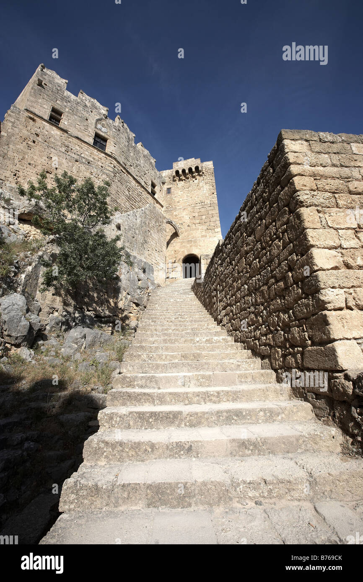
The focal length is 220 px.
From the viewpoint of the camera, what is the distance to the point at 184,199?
20.1m

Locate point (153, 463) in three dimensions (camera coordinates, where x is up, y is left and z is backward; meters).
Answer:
(-1.46, 0.24, -1.89)

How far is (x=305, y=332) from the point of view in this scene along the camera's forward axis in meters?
2.52

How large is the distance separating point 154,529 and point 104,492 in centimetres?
45

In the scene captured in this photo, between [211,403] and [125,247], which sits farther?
[125,247]

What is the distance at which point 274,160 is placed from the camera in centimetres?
323

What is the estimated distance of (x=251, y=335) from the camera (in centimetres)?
387

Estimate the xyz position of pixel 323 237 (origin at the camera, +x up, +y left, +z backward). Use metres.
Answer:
(0.60, -1.60, -2.50)

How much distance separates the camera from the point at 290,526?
1.41 meters

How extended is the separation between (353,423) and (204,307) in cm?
584

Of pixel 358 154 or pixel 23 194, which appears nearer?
pixel 358 154

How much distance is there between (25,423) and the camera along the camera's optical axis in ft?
13.7

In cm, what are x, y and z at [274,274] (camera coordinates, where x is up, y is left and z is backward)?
(24, -133, -319)

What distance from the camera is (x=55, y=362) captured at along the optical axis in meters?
6.07

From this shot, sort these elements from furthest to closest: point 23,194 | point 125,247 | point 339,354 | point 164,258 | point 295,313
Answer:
point 164,258, point 125,247, point 23,194, point 295,313, point 339,354

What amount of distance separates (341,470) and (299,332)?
128cm

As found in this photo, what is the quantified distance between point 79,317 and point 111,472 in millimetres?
7138

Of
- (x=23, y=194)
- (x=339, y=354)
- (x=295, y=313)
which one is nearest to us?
(x=339, y=354)

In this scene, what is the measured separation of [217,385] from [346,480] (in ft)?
5.38

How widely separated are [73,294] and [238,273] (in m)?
6.54

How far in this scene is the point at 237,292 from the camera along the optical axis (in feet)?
15.3

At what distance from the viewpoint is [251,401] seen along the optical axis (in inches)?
107

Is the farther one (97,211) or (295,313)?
(97,211)
